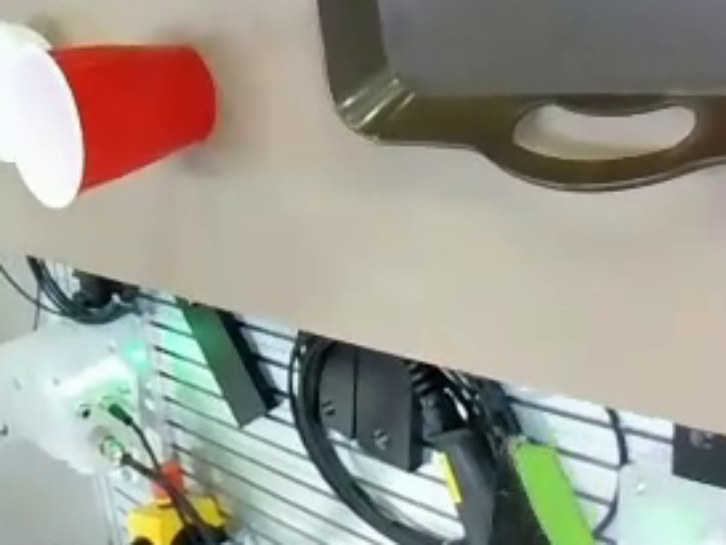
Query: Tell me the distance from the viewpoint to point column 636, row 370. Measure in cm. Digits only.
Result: 41.4
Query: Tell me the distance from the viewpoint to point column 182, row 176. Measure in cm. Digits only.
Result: 63.2
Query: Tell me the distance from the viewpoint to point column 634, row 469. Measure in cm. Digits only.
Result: 60.3
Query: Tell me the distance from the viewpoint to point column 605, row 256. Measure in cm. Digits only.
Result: 41.1
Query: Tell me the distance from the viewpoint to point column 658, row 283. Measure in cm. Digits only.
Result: 39.4
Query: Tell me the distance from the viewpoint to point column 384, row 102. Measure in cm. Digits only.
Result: 45.9
